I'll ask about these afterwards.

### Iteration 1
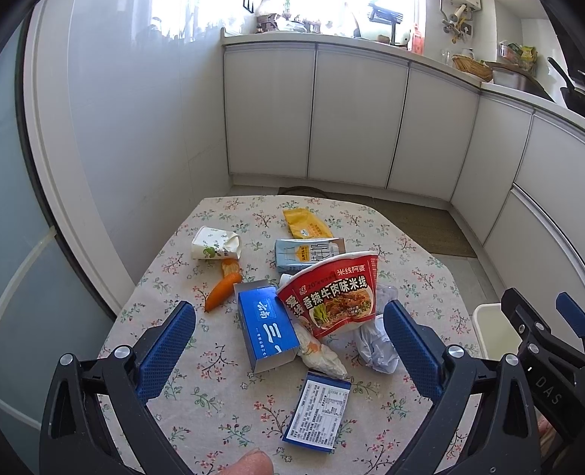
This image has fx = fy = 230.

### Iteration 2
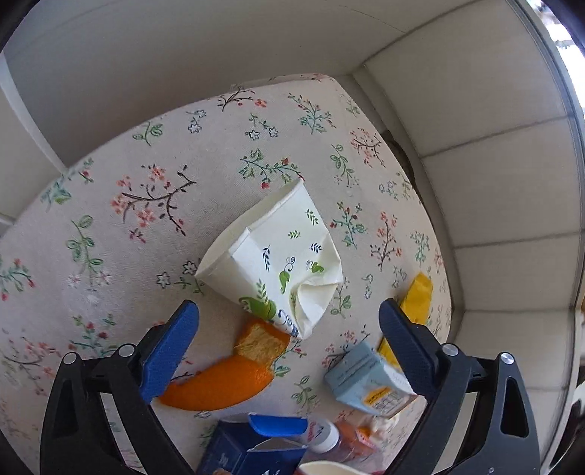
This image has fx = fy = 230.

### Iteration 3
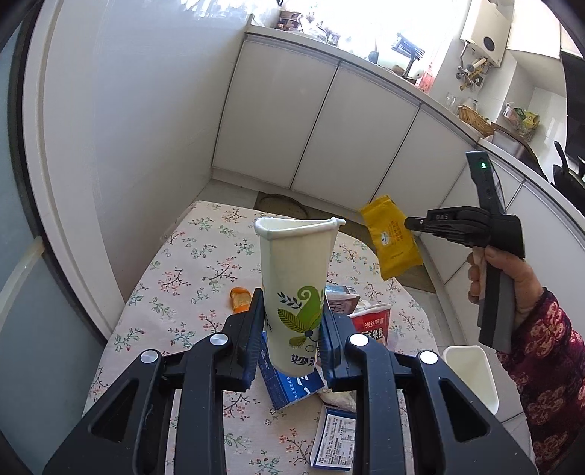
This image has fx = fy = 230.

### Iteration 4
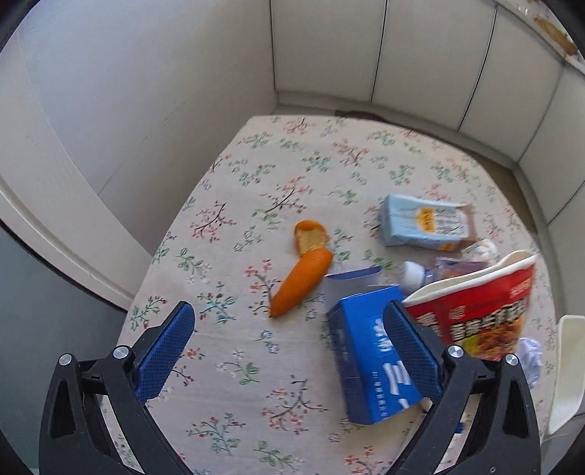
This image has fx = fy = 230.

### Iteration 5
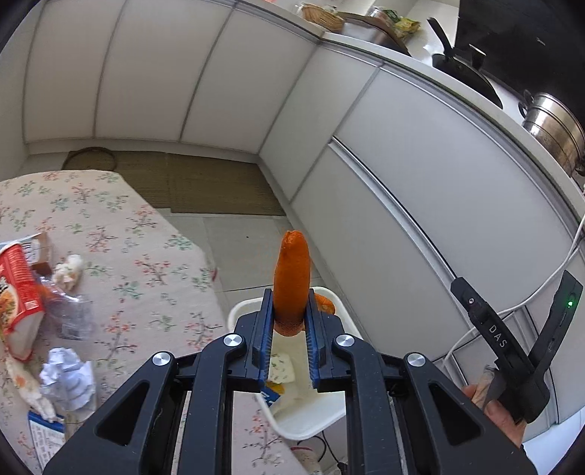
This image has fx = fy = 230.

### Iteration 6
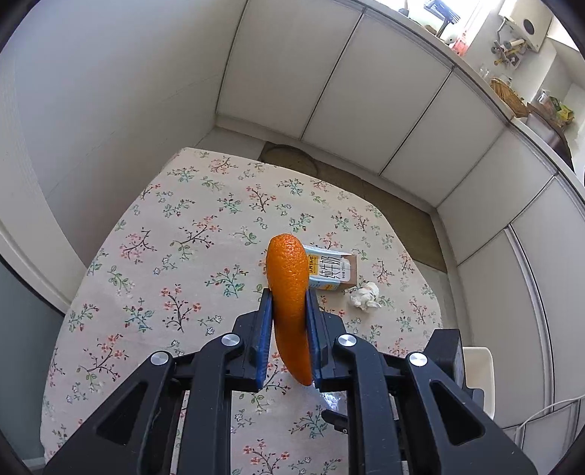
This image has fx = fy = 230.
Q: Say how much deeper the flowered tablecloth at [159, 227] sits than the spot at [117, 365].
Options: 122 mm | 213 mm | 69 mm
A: 122 mm
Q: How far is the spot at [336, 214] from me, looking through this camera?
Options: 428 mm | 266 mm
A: 428 mm
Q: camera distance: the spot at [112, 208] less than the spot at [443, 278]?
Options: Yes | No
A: Yes
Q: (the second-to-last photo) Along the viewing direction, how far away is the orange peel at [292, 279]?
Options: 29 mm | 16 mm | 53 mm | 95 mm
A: 95 mm
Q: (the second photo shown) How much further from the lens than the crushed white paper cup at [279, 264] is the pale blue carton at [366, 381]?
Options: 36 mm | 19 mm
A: 36 mm
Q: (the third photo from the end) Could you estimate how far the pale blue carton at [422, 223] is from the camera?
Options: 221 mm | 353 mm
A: 221 mm
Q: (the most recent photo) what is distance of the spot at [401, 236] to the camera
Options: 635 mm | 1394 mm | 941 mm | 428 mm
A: 941 mm
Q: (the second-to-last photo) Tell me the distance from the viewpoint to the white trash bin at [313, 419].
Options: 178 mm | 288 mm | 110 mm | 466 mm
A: 288 mm
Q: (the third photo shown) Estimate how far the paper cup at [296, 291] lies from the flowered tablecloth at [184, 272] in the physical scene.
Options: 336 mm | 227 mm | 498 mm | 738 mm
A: 336 mm
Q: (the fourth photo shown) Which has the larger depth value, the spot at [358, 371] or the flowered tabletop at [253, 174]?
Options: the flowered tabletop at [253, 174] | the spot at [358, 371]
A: the flowered tabletop at [253, 174]
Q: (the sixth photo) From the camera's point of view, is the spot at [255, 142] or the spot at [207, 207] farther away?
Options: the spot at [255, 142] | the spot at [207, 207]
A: the spot at [255, 142]
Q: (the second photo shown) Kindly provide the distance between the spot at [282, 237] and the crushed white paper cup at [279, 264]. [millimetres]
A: 16 mm
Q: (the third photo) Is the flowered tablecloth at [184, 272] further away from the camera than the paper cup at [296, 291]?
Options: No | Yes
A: Yes
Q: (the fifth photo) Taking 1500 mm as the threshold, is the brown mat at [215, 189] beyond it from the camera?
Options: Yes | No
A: No
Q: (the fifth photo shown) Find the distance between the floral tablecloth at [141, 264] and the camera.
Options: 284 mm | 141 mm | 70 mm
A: 284 mm
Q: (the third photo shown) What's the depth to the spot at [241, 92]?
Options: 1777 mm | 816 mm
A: 816 mm
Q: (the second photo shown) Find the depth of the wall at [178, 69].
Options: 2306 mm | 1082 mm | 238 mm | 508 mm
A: 238 mm
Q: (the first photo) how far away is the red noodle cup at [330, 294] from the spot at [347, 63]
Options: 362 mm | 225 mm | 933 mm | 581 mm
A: 933 mm
